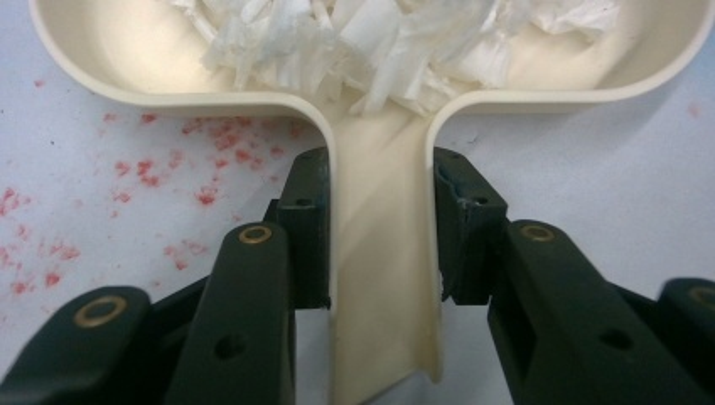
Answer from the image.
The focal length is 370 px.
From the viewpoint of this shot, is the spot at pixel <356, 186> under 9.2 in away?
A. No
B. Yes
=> B.
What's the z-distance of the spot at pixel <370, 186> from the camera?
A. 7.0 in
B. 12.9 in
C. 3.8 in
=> C.
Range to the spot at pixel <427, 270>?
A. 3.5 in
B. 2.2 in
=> A.
